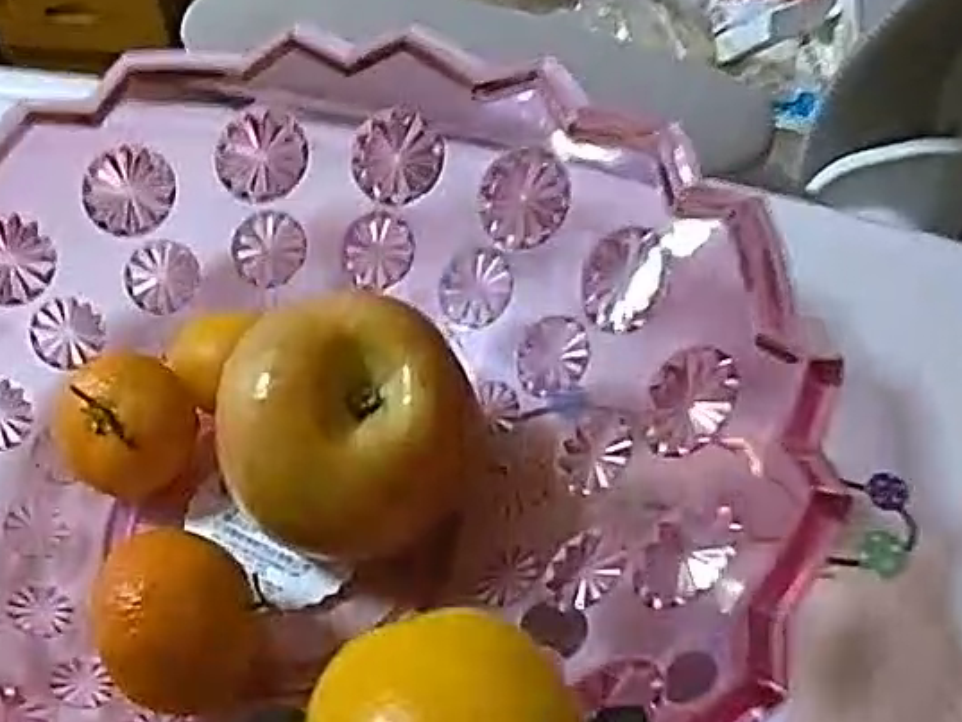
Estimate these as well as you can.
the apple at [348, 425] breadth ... 62 millimetres
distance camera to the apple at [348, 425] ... 252 millimetres
